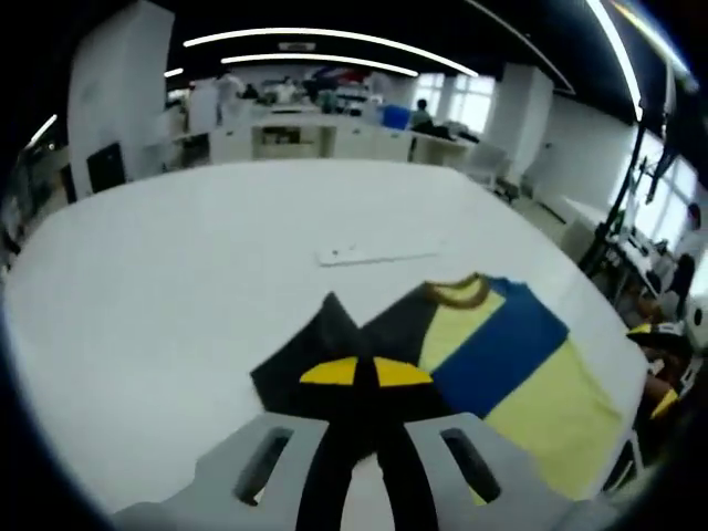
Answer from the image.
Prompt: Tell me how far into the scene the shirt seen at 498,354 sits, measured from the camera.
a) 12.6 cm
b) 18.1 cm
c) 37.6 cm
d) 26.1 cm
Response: d) 26.1 cm

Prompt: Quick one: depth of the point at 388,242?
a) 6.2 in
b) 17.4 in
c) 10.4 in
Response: b) 17.4 in

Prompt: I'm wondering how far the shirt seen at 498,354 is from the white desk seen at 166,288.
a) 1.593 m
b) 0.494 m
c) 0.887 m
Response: b) 0.494 m

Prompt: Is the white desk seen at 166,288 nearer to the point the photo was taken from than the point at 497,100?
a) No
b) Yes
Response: b) Yes

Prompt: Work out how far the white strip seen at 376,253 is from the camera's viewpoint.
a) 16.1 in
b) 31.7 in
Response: a) 16.1 in

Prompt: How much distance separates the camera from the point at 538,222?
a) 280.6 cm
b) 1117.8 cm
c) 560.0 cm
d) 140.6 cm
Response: a) 280.6 cm

